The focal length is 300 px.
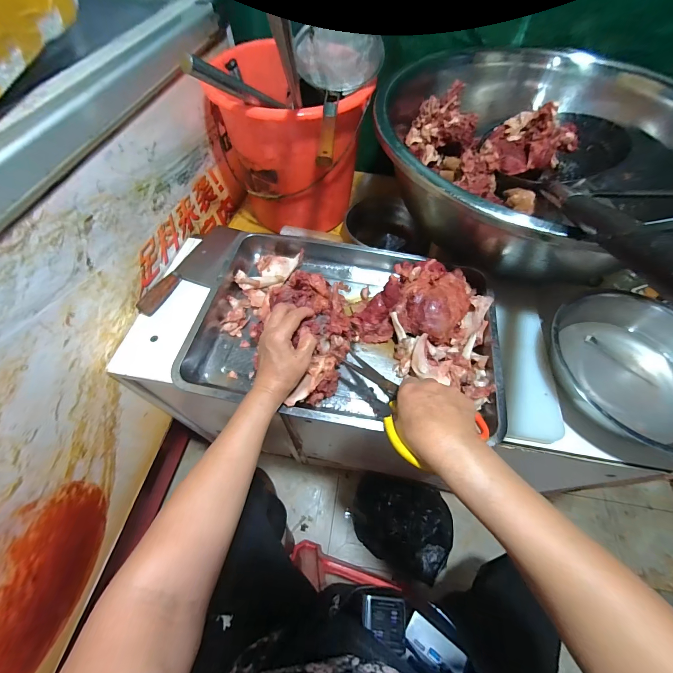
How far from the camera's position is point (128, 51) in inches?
20.95

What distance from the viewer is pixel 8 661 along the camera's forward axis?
45.2 cm

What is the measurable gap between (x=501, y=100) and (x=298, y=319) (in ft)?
2.45

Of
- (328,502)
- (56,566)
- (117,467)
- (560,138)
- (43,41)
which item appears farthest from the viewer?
(328,502)

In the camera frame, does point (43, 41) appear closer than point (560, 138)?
Yes

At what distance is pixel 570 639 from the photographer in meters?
0.22

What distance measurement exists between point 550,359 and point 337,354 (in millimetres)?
381

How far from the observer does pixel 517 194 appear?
2.139 feet

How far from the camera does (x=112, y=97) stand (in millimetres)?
489

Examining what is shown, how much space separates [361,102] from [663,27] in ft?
3.03

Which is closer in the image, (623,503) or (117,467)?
(117,467)

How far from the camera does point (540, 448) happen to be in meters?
0.48

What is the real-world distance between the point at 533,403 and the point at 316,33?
0.87 m

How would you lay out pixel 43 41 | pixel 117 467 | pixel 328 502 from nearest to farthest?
pixel 43 41, pixel 117 467, pixel 328 502

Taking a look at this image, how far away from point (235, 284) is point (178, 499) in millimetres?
395

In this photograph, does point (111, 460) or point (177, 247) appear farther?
point (177, 247)

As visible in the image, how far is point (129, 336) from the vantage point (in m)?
0.56

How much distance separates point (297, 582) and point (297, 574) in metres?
0.01

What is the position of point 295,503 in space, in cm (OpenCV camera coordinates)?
(-13.7, 56.3, 101.8)

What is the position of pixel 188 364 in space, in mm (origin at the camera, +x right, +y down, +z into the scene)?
(-237, 45, 482)

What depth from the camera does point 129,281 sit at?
0.57 metres

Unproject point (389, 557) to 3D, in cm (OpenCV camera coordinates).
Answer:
(15.6, 65.4, 89.3)

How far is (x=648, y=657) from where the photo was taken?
0.19 m
